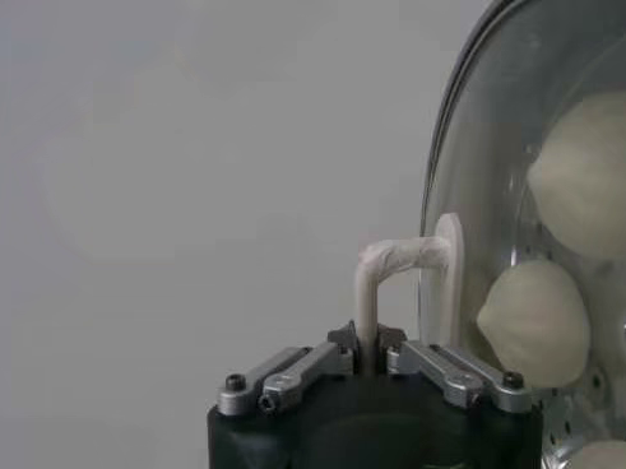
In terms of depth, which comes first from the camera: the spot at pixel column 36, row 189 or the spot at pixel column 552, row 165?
The spot at pixel column 552, row 165.
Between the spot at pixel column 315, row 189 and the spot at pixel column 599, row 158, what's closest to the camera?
The spot at pixel column 599, row 158.
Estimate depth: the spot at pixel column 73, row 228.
481 mm.
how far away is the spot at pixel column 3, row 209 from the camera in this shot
475 mm.
